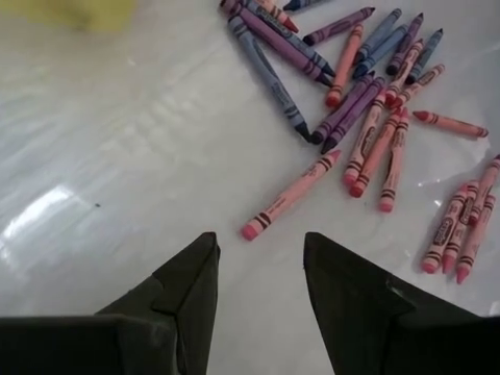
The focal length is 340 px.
Find the blue crayon located at [429, 48] in the image. Is the bluish crayon located at [238, 25] to the right or left of it? left
Holding the pink-red crayon located at [293, 194] in place, does the gripper have to shift left to align with it horizontally? No.
The direction from the pink-red crayon located at [293, 194] to the bluish crayon located at [238, 25] in the image: down or up? up
For the blue crayon located at [429, 48] to reach the pink-red crayon located at [293, 194], which vertical direction in the image does it need to move? down
Camera-relative depth: does the pink-red crayon located at [293, 194] move closer or farther to get to the blue crayon located at [429, 48]? farther
